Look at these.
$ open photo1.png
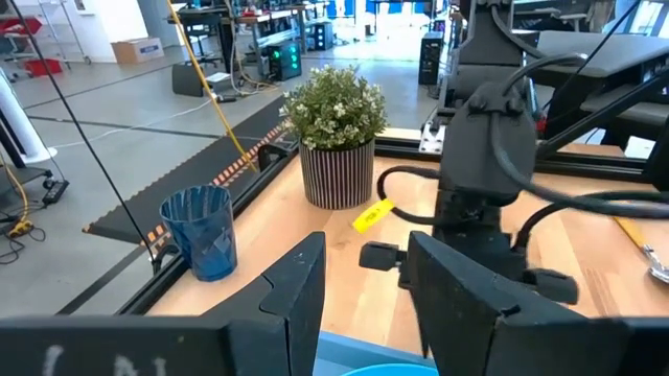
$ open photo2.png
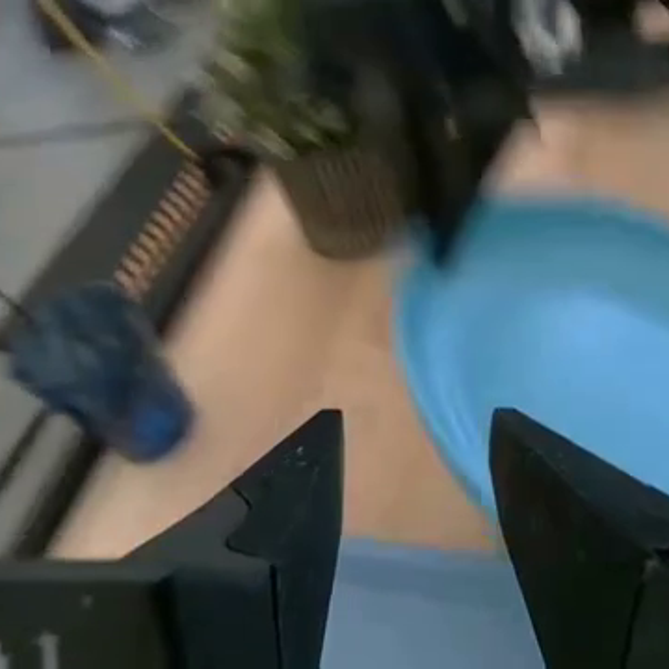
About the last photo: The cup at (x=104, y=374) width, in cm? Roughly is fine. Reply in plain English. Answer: I'd say 8 cm.
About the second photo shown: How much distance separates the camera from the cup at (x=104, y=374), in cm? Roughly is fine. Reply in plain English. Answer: 37 cm, roughly.
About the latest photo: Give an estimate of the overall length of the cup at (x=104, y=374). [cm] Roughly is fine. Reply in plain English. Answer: Roughly 14 cm.
